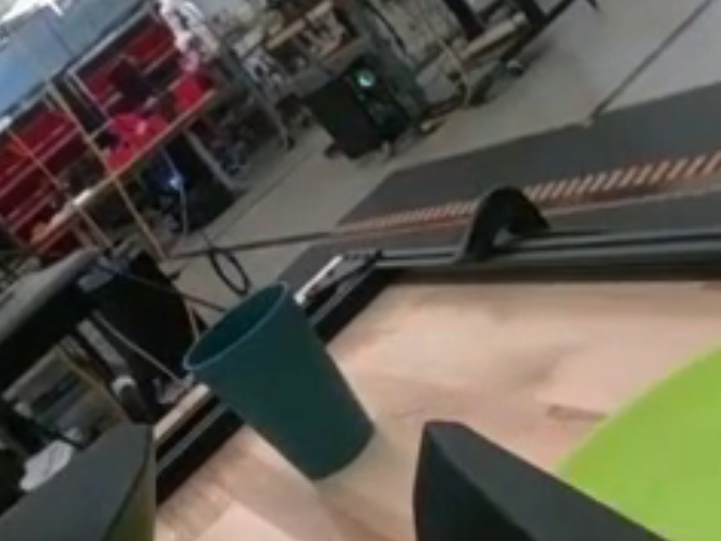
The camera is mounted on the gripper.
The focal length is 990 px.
From the lens, the surface at column 691, row 487 is about 0.4 meters away.
The surface at column 615, row 50 is at a depth of 3.9 meters.
From the lens, the surface at column 123, row 22 is about 4.6 meters away.
When the surface at column 676, row 191 and the surface at column 313, row 294 are compared by camera distance, the farther is the surface at column 676, row 191.
Along the camera's viewing axis, the surface at column 10, row 313 is 1.2 meters out.
The surface at column 325, row 423 appears at a camera distance of 0.6 meters.
